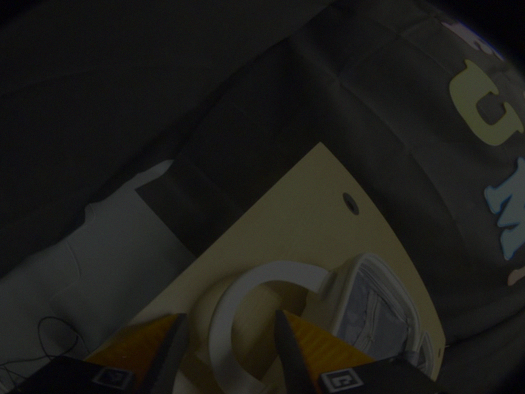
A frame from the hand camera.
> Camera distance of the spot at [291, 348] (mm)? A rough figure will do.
88 mm.
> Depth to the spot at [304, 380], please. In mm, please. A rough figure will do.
61 mm.
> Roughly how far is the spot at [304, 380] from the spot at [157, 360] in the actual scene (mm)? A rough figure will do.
67 mm.
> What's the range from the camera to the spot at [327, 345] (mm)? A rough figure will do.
88 mm.
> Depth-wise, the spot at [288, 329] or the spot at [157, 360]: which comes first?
The spot at [157, 360].
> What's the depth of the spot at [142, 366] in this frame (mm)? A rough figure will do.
61 mm.
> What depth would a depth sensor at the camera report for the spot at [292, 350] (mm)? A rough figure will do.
86 mm.
